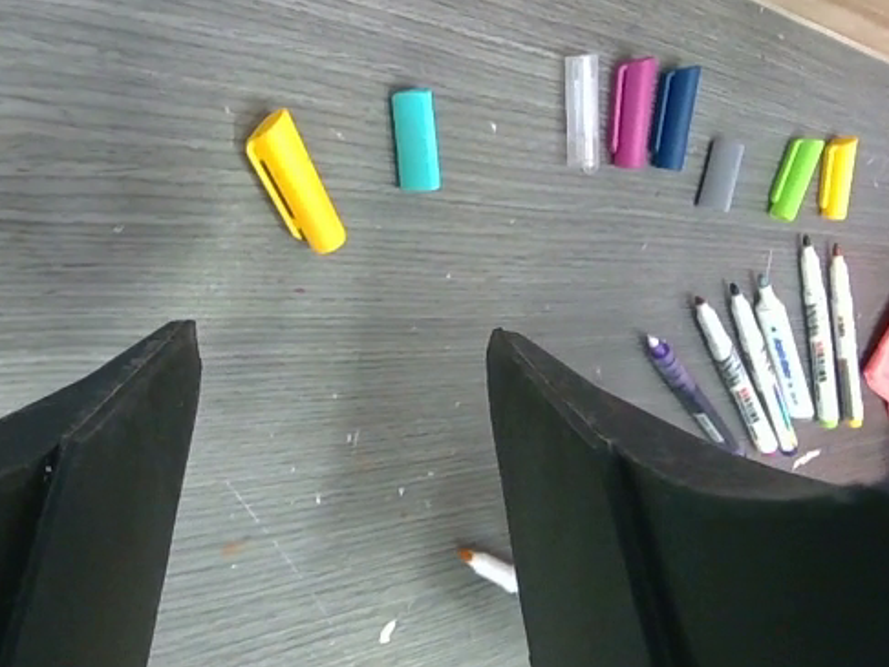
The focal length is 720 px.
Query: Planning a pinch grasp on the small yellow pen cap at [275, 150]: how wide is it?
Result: 1.4 cm
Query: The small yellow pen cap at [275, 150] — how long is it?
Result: 4.1 cm
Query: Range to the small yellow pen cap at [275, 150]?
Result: 19.0 cm
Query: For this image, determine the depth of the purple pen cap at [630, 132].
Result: 26.9 cm
